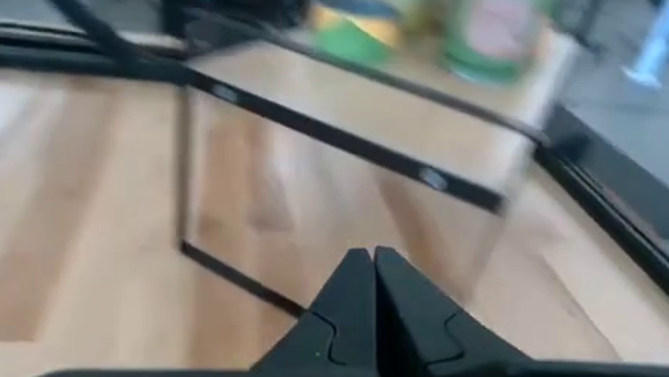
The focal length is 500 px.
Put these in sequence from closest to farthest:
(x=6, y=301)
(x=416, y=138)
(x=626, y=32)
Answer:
(x=416, y=138) → (x=6, y=301) → (x=626, y=32)

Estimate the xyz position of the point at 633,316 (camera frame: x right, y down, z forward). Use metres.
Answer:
(0.240, 0.103, 0.406)

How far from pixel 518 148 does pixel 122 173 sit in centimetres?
34.0

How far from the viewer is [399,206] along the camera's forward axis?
1.575 feet

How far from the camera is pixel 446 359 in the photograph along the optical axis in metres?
0.06

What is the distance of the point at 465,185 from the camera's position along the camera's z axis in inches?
9.61

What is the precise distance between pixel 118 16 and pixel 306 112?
88.9 centimetres

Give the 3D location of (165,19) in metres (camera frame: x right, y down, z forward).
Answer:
(-0.353, -0.354, 1.020)

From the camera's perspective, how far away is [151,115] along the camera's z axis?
1.800ft

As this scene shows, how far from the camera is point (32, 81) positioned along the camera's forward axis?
0.56 meters

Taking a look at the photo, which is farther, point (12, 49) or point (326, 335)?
point (12, 49)

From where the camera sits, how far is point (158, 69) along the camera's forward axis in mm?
619

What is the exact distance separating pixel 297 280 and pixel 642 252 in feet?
1.08

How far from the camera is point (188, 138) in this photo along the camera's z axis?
33.1 centimetres

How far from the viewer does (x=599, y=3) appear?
13.519 feet

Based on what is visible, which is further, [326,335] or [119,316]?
[119,316]

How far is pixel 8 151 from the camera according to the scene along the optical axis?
0.44 m

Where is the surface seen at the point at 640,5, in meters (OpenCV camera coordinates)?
(2.433, -1.459, 4.020)

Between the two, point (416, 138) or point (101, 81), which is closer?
point (416, 138)

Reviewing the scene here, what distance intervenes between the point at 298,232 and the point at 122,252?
14.0 centimetres

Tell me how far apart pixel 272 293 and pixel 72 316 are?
0.13 meters

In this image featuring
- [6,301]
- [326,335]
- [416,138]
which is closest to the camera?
[326,335]

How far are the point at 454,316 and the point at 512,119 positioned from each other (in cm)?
26.9
